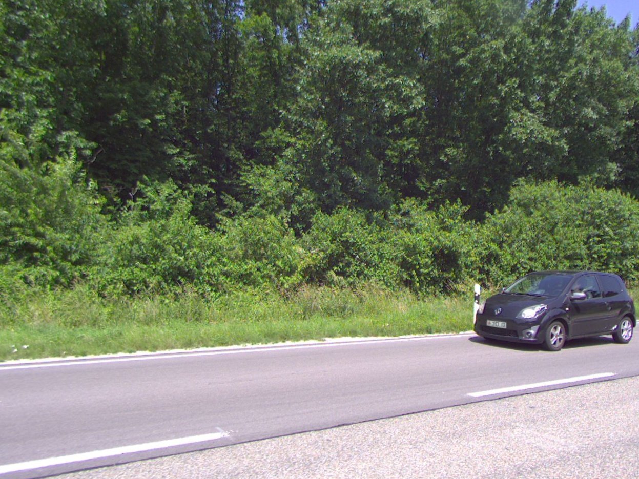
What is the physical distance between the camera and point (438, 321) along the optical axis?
39.7 feet

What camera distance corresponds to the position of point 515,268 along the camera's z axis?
66.0ft

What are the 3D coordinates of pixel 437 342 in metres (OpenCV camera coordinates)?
(2.16, 1.83, 9.19)

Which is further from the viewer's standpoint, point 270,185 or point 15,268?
point 270,185

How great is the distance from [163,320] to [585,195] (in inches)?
815

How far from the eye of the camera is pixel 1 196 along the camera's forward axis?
12.9m

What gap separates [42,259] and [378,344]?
30.4ft

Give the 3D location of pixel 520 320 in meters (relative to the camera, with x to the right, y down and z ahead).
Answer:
(4.18, 1.62, 10.46)

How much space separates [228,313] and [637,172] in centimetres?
4034

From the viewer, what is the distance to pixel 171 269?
522 inches

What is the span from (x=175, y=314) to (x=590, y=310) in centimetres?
856

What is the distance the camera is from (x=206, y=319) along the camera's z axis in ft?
35.7

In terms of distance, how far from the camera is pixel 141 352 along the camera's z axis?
7.74m

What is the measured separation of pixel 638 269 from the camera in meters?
24.5

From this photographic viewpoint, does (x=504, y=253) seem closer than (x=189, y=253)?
No

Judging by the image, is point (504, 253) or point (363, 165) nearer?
point (504, 253)

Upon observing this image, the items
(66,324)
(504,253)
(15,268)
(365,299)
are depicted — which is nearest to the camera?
(66,324)

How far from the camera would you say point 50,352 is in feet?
25.2

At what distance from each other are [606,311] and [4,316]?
469 inches

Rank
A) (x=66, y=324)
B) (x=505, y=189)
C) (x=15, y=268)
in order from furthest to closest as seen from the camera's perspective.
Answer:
(x=505, y=189) → (x=15, y=268) → (x=66, y=324)

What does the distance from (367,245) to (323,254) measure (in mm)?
2070

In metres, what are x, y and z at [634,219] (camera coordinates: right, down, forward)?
(14.91, -0.89, 24.11)

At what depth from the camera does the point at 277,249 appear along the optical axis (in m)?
14.9
